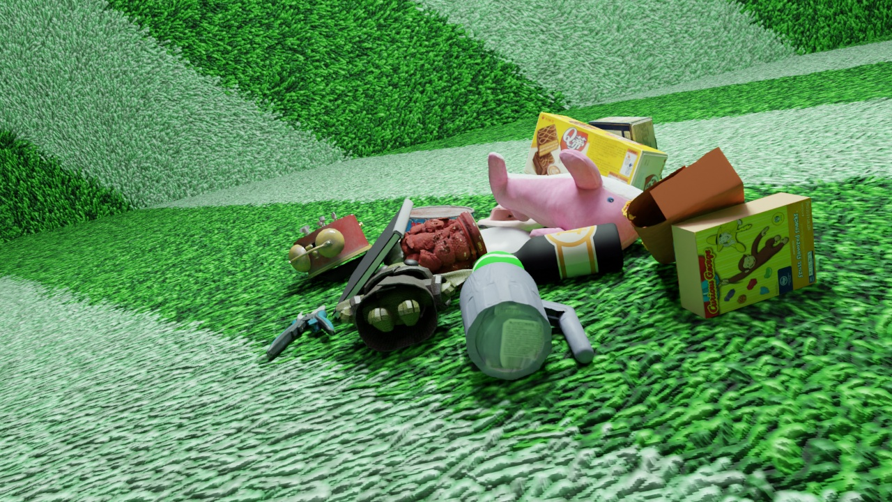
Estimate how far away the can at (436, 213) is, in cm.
111.0
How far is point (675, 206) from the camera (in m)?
0.668
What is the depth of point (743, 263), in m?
0.613
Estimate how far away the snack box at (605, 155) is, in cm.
101.5
